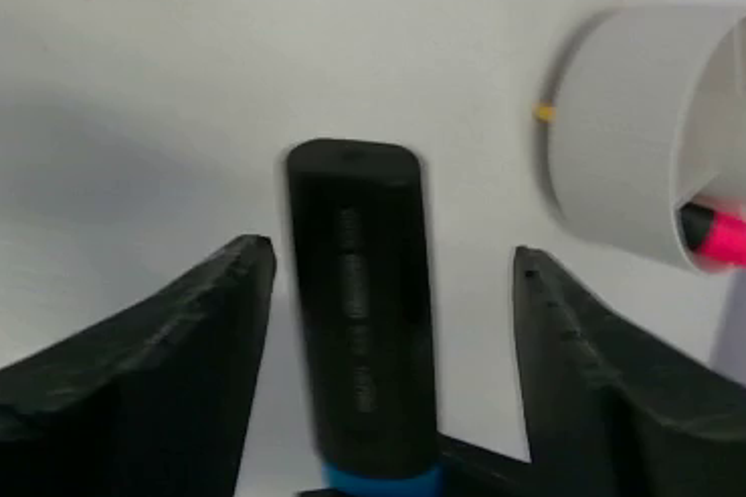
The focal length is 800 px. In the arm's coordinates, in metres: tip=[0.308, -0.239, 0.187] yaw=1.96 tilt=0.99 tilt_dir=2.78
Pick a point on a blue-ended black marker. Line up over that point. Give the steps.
Blue-ended black marker: pixel (358, 215)
Where the gripper would land: (386, 259)
Offset right in the picture ≈ -0.016 m
Offset up in the picture ≈ 0.014 m
Picture right, in the arm's axes = (cos(yaw), sin(yaw)) = (cos(1.96), sin(1.96)) = (-0.379, 0.925)
Picture up, in the arm's axes = (-sin(yaw), cos(yaw)) = (-0.925, -0.379)
Move = offset right × picture right + offset up × picture up = -0.016 × (-0.379, 0.925) + 0.014 × (-0.925, -0.379) = (-0.007, -0.020) m
Goal = tip + move = (0.308, -0.239) + (-0.007, -0.020) = (0.301, -0.259) m
Length of the move = √((-0.007)² + (-0.020)²) = 0.021 m
Lined up before the move (within 0.02 m)? 0.021 ≥ 0.02, so no
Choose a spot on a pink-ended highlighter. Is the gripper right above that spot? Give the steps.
Pink-ended highlighter: pixel (716, 235)
Where the gripper would land: (386, 259)
Offset right in the picture ≈ 0.322 m
Offset up in the picture ≈ -0.082 m, ignoring height (the point only appears above the landing spot because of the viewpoint)
Picture right, in the arm's axes = (cos(yaw), sin(yaw)) = (cos(1.96), sin(1.96)) = (-0.379, 0.925)
Picture up, in the arm's axes = (-sin(yaw), cos(yaw)) = (-0.925, -0.379)
Move = offset right × picture right + offset up × picture up = 0.322 × (-0.379, 0.925) + (-0.082) × (-0.925, -0.379) = (-0.046, 0.329) m
Goal = tip + move = (0.308, -0.239) + (-0.046, 0.329) = (0.262, 0.090) m
Length of the move = √((-0.046)² + 0.329²) = 0.332 m
Lined up (within 0.02 m)? 0.332 ≥ 0.02, so no
